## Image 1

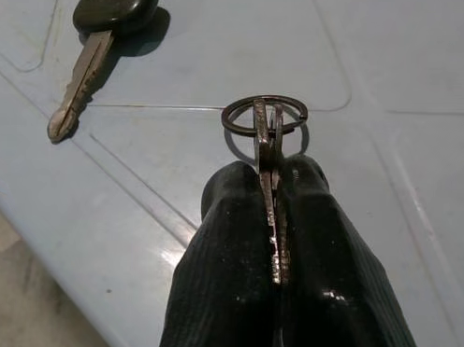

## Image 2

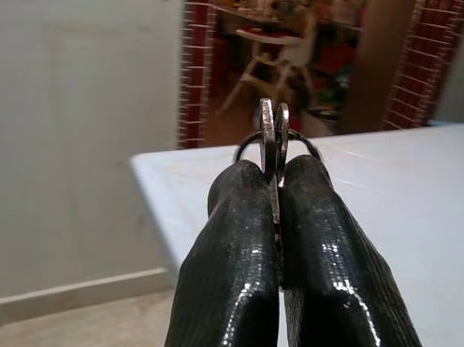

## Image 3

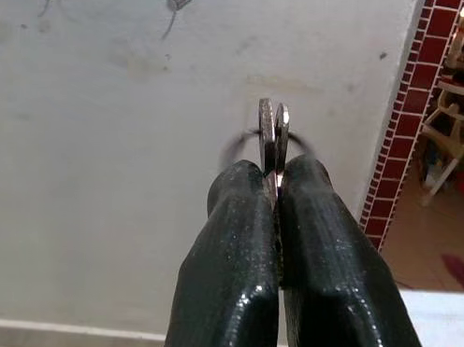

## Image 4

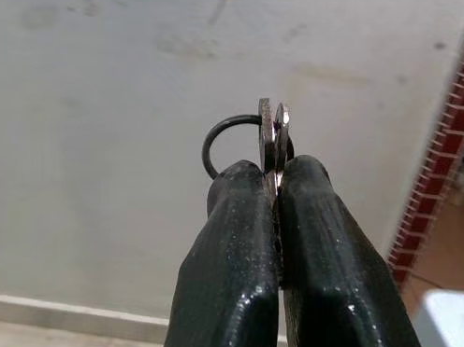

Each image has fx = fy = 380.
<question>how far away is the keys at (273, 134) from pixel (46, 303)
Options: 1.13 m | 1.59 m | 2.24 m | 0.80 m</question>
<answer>1.13 m</answer>
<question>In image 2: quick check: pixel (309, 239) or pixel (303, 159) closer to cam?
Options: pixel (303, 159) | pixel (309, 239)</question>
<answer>pixel (309, 239)</answer>
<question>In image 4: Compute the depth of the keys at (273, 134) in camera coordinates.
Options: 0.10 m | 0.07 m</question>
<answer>0.10 m</answer>
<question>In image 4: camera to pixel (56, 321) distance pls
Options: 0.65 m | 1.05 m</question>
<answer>1.05 m</answer>
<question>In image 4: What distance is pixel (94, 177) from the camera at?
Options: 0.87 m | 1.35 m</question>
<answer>0.87 m</answer>
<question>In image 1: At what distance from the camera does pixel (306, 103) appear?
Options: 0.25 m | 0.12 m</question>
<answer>0.12 m</answer>
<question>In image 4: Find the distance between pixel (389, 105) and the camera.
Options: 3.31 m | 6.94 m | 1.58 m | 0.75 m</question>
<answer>0.75 m</answer>
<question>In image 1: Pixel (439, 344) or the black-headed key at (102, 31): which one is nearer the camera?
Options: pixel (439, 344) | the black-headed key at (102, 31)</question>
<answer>pixel (439, 344)</answer>
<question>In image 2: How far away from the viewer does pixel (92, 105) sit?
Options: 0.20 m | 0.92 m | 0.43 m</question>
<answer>0.92 m</answer>
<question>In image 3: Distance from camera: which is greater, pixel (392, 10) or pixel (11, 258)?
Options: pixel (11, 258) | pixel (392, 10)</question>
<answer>pixel (11, 258)</answer>
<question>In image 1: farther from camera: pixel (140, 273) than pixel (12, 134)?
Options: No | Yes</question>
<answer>No</answer>
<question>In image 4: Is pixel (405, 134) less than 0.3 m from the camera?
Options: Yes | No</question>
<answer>No</answer>
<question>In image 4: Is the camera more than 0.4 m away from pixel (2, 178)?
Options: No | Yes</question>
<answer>Yes</answer>
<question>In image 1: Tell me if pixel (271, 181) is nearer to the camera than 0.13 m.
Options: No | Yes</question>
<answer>Yes</answer>
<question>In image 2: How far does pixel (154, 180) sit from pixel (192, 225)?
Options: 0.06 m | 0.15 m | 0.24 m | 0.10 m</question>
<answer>0.10 m</answer>
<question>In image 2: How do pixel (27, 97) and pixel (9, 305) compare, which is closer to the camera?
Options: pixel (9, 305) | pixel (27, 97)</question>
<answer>pixel (27, 97)</answer>
